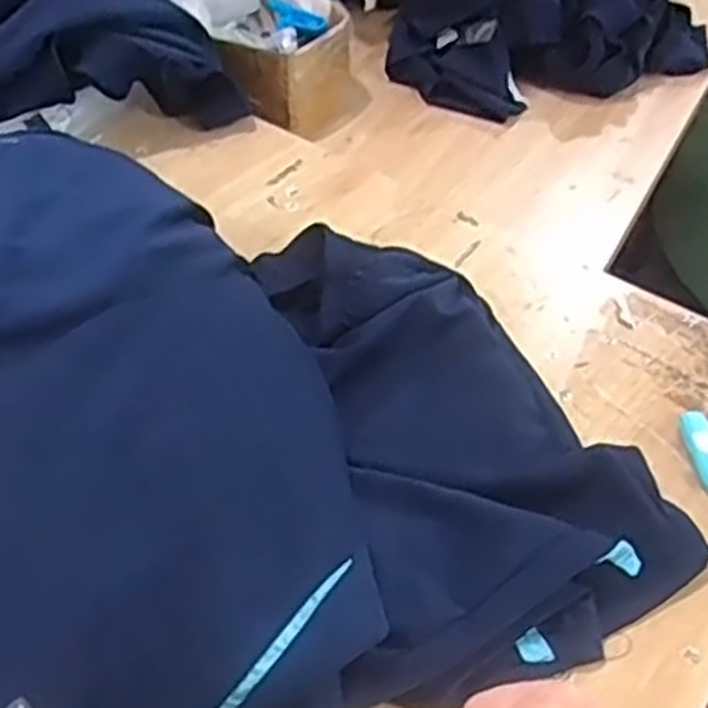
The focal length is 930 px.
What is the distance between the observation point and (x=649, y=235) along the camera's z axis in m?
1.722

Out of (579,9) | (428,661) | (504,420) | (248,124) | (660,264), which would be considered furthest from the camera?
(660,264)

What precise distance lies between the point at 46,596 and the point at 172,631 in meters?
0.063

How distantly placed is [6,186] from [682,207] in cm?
129.2

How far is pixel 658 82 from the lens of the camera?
105.7 centimetres

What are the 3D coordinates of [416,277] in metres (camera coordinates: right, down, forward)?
(0.047, -0.057, 0.702)

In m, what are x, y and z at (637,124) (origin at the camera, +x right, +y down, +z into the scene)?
(0.298, -0.241, 0.997)

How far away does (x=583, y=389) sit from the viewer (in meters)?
0.686

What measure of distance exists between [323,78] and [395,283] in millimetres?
322

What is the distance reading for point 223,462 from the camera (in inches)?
18.65

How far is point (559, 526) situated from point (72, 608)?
27.6 centimetres

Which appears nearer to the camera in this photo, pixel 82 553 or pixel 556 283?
pixel 82 553

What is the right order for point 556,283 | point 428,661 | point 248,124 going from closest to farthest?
1. point 428,661
2. point 556,283
3. point 248,124

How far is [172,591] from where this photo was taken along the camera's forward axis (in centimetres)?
45.4

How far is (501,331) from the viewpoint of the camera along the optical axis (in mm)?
702

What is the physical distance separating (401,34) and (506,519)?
0.640 m

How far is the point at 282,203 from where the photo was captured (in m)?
0.817

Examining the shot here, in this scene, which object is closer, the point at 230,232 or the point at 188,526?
the point at 188,526

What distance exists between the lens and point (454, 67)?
1003 mm

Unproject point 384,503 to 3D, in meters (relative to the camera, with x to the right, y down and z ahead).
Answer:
(0.019, 0.092, 0.570)

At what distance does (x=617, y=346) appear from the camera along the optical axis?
0.719 meters

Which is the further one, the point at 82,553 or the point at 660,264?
the point at 660,264

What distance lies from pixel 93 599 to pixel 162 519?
0.162 ft
